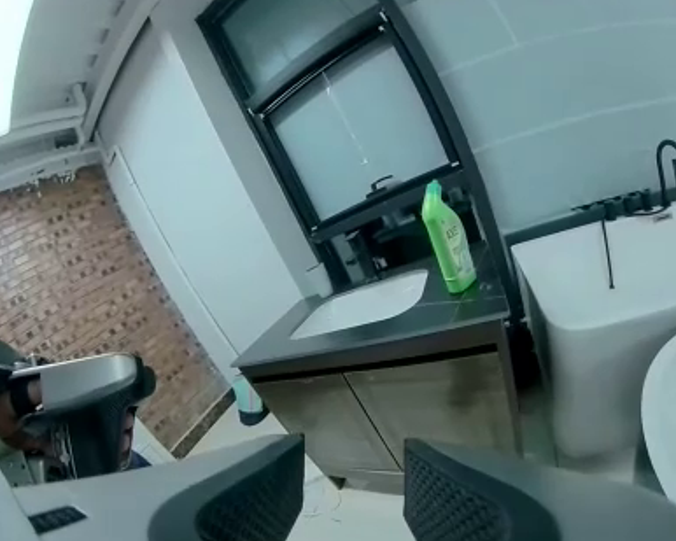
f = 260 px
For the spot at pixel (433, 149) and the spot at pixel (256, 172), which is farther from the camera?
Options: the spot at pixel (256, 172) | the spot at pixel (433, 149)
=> the spot at pixel (256, 172)
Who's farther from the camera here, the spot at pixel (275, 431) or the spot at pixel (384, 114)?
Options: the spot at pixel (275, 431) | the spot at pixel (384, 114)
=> the spot at pixel (275, 431)
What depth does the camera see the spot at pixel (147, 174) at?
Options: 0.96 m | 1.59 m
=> 1.59 m
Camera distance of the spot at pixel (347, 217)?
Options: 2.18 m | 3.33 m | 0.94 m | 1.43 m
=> 1.43 m
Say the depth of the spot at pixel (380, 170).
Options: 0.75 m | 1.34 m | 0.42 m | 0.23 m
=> 1.34 m
